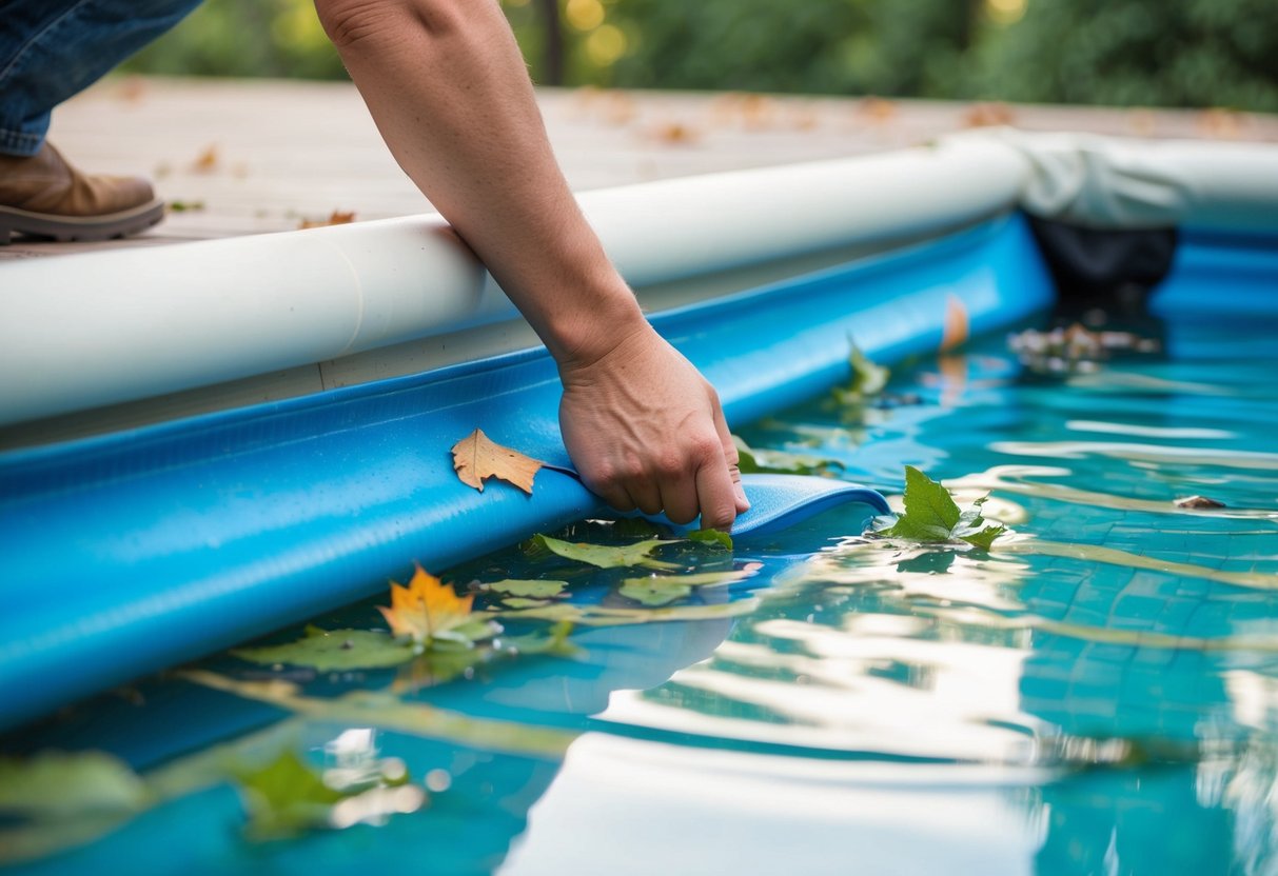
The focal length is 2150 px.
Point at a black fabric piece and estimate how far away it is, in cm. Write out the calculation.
Position in the image: (1103, 265)
Opposite edges: (1043, 258), (1170, 270)
Size in pixels = sqrt((1170 - 1043)**2 + (270 - 258)**2) = 128 px
Actual size ~ 22.0 cm
Depth = focal length * actual size / size in pixels = 2150 * 22.0 / 128 = 369.5 cm
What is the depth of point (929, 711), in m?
1.669
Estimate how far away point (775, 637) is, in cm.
179.7
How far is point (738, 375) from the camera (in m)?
2.608
